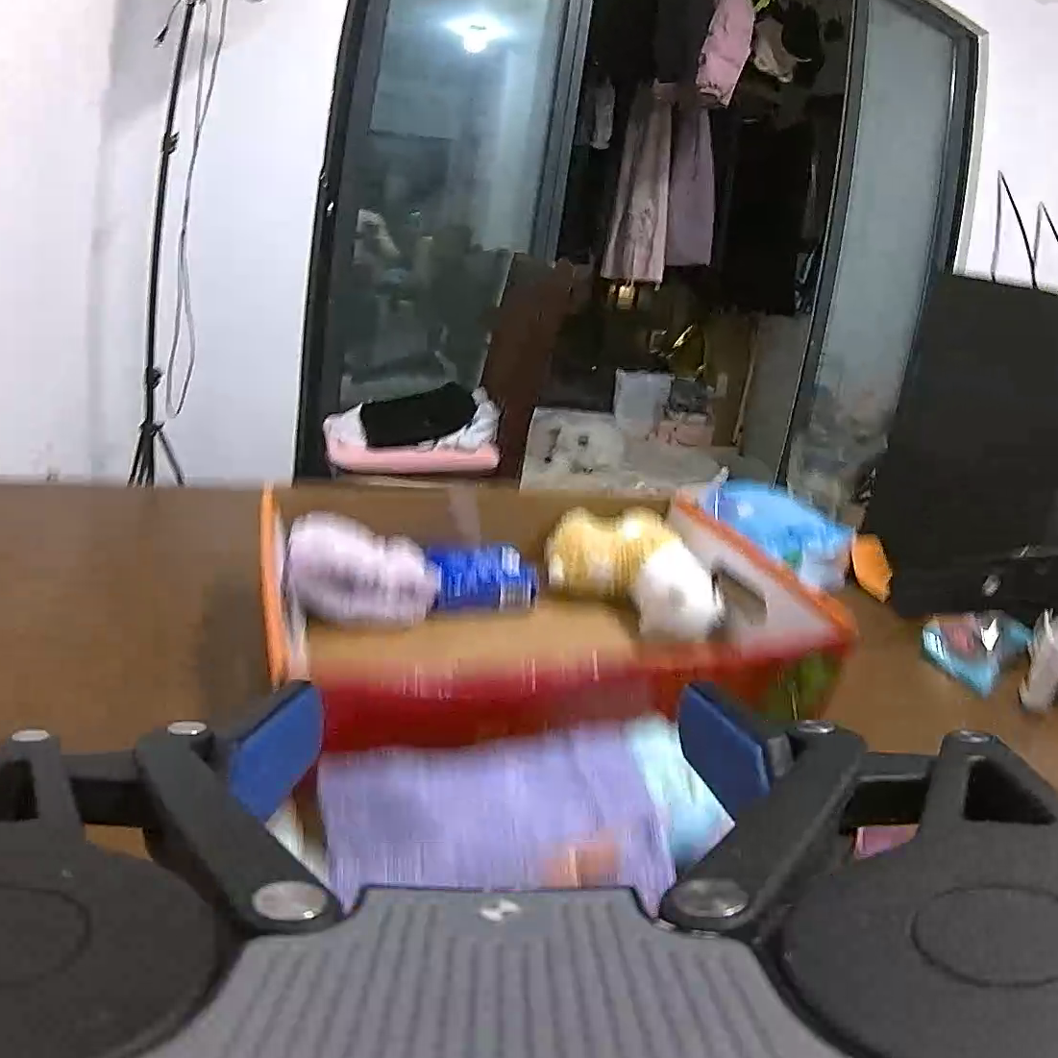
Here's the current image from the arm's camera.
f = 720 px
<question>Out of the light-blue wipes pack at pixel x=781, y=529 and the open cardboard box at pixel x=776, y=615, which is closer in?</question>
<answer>The open cardboard box</answer>
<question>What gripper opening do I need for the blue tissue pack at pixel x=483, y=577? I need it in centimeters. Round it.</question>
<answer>7 centimeters</answer>
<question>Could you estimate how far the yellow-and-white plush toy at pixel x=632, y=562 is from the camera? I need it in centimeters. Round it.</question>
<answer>50 centimeters</answer>
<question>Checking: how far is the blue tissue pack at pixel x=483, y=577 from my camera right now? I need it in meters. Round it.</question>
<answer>0.48 meters</answer>
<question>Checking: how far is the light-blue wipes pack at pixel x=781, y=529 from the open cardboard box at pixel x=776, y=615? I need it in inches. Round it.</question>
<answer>6 inches</answer>
